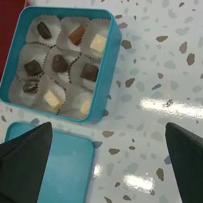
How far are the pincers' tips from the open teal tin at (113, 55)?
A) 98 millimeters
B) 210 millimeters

B

